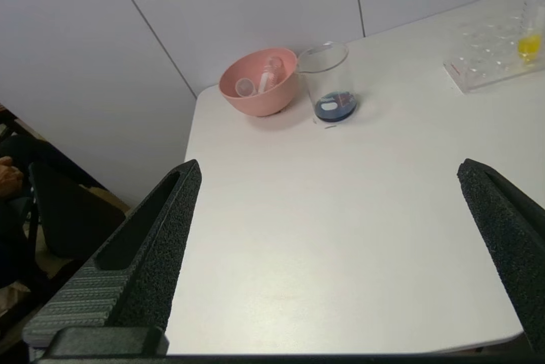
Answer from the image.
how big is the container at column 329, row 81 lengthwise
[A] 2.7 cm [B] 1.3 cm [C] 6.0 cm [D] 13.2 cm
D
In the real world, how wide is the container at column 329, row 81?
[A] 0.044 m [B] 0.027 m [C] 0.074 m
C
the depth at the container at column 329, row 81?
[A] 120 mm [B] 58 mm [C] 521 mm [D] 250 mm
C
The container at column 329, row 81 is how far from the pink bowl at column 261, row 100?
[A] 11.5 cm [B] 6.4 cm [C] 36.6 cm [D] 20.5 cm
A
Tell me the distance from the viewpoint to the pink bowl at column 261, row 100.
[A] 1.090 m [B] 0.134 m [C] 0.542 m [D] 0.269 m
C
